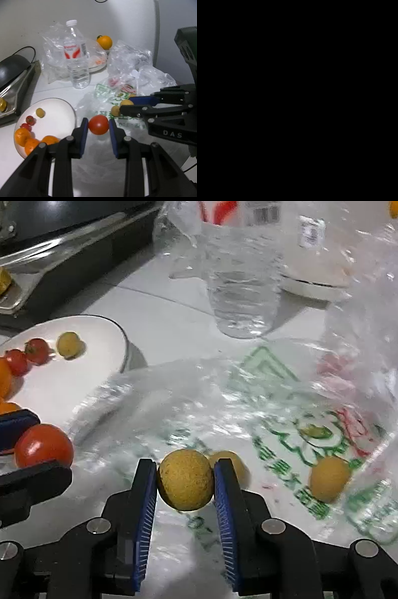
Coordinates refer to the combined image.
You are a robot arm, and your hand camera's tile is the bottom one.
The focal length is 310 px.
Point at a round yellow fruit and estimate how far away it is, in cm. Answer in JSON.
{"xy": [184, 480], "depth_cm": 11.2}
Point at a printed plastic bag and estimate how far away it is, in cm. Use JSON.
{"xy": [289, 419], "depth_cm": 20.8}
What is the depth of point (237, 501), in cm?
9.1
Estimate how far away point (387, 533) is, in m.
0.135
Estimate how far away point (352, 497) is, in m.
0.150
